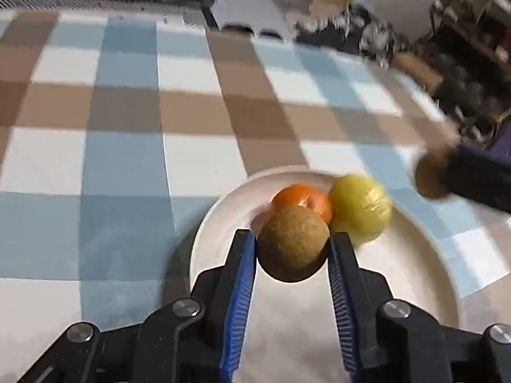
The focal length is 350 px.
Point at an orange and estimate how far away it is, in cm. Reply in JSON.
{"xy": [299, 195], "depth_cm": 23.7}
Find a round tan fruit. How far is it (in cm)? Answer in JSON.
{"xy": [293, 239], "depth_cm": 11.8}
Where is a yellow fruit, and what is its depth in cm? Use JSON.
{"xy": [363, 208], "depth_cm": 24.2}
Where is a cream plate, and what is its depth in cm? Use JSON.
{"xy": [293, 374], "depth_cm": 17.8}
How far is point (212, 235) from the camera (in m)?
0.211
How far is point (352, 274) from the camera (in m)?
0.095
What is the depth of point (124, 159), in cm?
25.0
